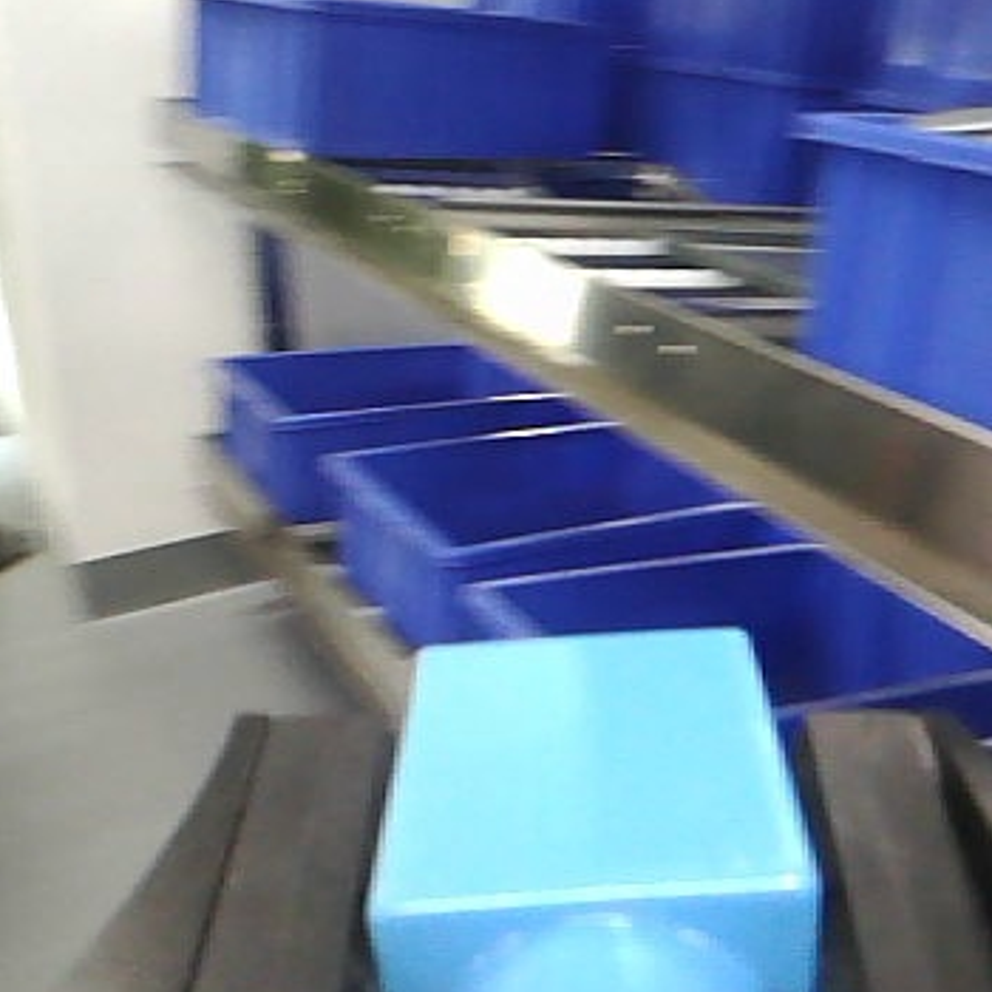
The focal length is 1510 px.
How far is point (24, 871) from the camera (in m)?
2.048
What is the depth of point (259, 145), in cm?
186.3
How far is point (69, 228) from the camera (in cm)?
244.3
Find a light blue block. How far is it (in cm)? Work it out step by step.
Location: (596, 899)
Edge pixels: (369, 895), (817, 895)
Size in the image = 817 - 369 = 448 px
True size: about 2.8 cm
Distance = focal length * true size / size in the image = 1510 * 2.8 / 448 = 9.4 cm
